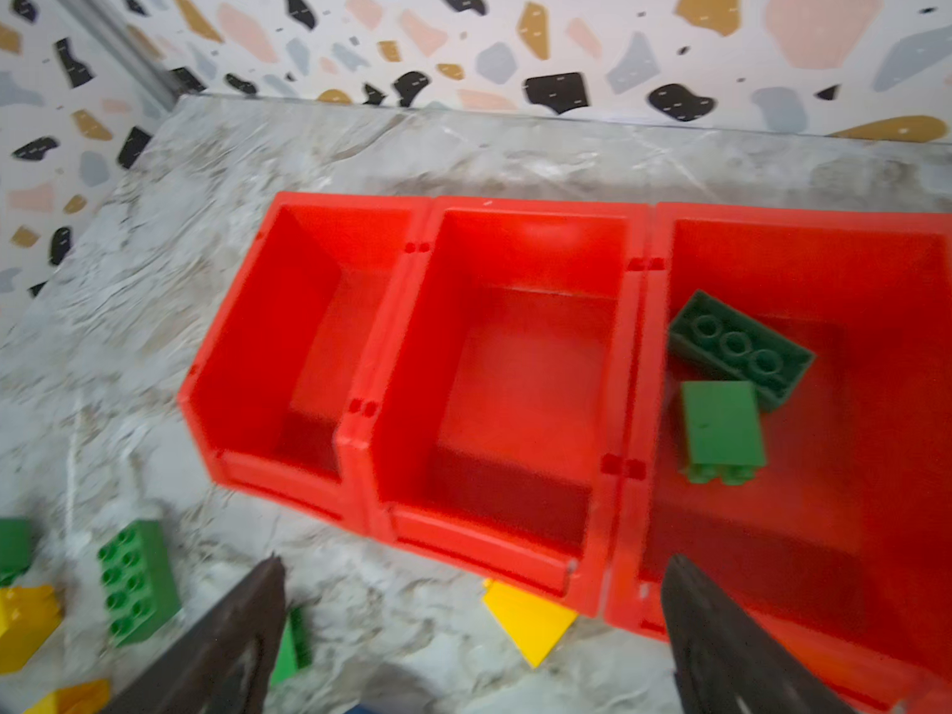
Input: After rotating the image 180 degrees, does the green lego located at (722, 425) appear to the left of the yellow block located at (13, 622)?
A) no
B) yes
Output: B
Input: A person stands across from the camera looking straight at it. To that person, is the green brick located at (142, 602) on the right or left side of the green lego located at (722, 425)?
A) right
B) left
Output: A
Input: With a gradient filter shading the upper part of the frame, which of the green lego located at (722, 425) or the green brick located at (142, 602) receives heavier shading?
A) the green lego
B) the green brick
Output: A
